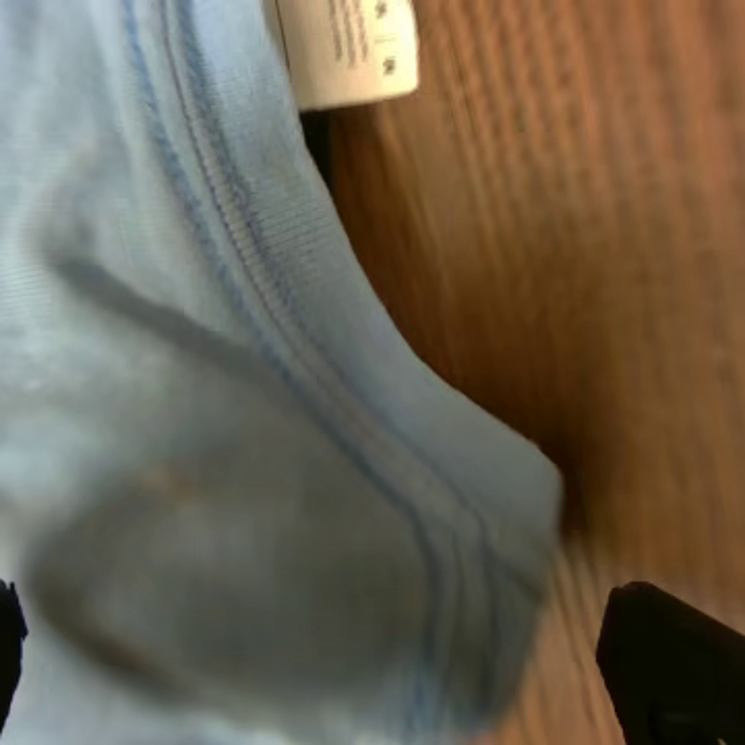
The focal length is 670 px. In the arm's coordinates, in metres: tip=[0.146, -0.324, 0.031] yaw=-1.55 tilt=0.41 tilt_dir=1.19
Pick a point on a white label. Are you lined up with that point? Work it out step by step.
White label: at (348, 48)
Going straight down, the gripper lands at: (359, 539)
Gap right in the image ≈ -0.007 m
Gap up in the image ≈ 0.079 m
Image right, in the arm's axes = (cos(yaw), sin(yaw)) = (cos(-1.55), sin(-1.55)) = (0.021, -1.000)
Image up, in the arm's axes = (-sin(yaw), cos(yaw)) = (1.000, 0.021)
Move = gap right · image right + gap up · image up = -0.007 · (0.021, -1.000) + 0.079 · (1.000, 0.021) = (0.079, 0.009) m
Target = tip + move = (0.146, -0.324) + (0.079, 0.009) = (0.225, -0.315) m
Distance to move = √(0.079² + 0.009²) = 0.080 m
Lined up (within 0.02 m)? 0.080 ≥ 0.02, so no
